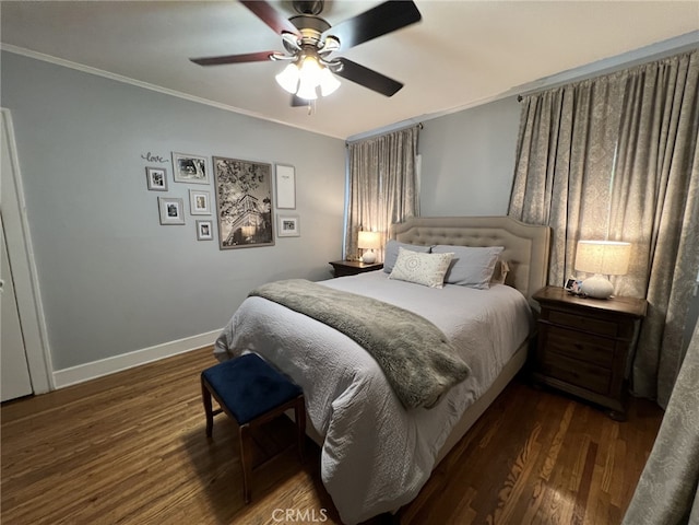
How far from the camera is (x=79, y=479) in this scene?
150 centimetres

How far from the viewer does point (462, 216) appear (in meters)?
3.05

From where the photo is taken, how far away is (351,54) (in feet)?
6.66

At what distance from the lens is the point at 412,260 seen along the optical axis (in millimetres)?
2662

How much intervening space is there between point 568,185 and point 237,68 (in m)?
2.83

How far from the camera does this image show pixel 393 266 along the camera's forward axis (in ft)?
9.84

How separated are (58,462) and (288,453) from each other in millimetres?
1314

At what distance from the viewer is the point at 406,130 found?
3.35 m

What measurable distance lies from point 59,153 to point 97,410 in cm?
196

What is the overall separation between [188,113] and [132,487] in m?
2.93

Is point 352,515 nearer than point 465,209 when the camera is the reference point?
Yes

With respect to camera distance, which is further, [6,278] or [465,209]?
[465,209]

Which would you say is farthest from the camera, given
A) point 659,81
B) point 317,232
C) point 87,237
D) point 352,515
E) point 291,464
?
point 317,232

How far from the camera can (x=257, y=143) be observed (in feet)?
10.5

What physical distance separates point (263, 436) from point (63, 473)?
3.46 feet

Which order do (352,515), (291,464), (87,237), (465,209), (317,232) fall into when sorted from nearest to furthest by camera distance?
(352,515), (291,464), (87,237), (465,209), (317,232)

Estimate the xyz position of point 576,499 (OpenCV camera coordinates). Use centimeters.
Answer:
(111, 116, 137)

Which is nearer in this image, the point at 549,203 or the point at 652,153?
the point at 652,153

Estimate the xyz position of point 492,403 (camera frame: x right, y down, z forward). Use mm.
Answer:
(1045, 1029, 2059)

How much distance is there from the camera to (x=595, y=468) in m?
1.54

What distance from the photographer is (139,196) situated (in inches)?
99.3

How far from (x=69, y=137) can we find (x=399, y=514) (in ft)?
11.0

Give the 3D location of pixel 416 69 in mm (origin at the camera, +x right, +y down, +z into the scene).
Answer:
(527, -1514, 2205)
